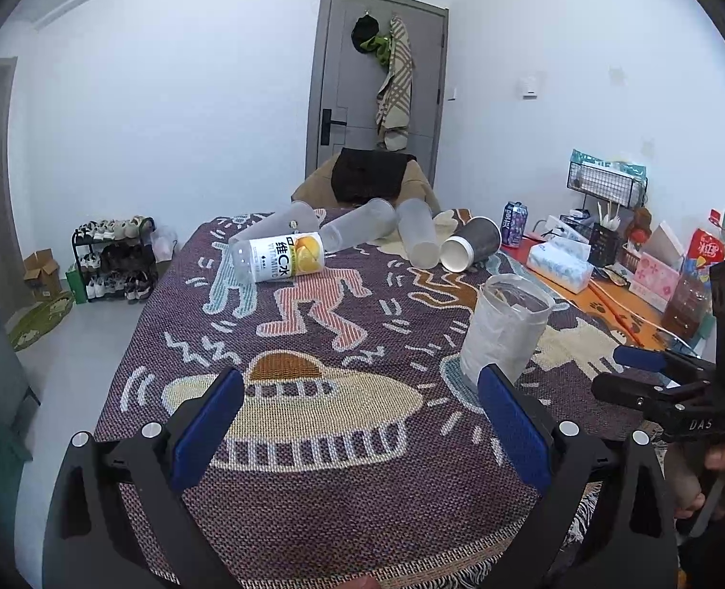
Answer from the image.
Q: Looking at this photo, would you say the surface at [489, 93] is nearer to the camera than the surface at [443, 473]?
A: no
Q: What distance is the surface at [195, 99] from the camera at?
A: 128 centimeters
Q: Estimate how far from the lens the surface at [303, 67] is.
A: 137 centimeters
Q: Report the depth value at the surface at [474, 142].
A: 147 centimeters
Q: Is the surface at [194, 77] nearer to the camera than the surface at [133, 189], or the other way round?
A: the surface at [194, 77]
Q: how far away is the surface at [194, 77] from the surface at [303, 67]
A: 69 centimeters
